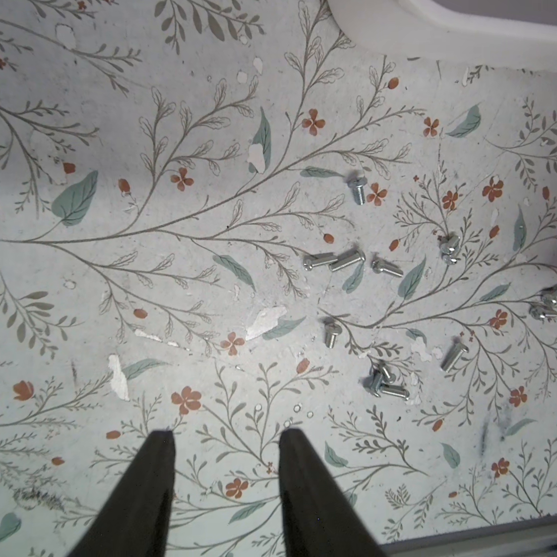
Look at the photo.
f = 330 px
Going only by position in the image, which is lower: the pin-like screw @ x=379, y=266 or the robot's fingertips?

the robot's fingertips

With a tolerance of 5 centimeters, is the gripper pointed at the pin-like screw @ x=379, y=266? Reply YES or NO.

NO

